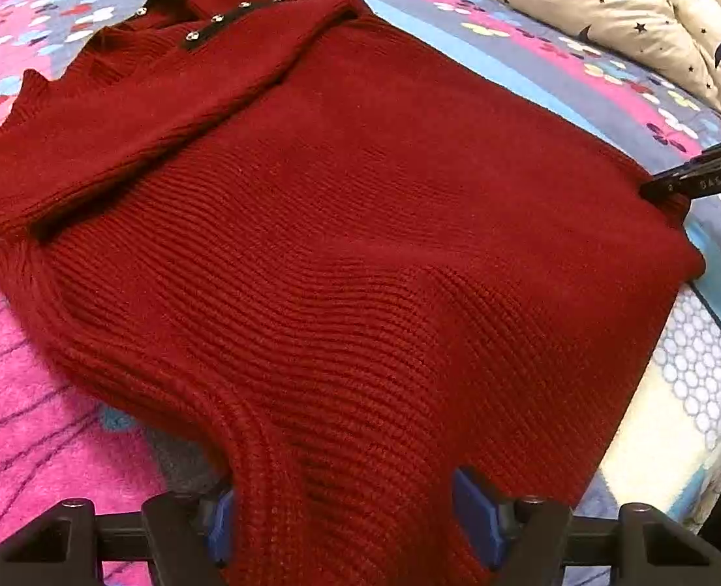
Is pixel (203, 154) nearer the camera than pixel (61, 199), or is it the reverse? pixel (61, 199)
At which pixel can you see a dark red knit sweater, and how far away, in mm? Write can't see it for anything that's not in the picture. (350, 234), 292 mm
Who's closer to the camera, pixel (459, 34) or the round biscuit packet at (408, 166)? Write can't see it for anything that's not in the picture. can't see it
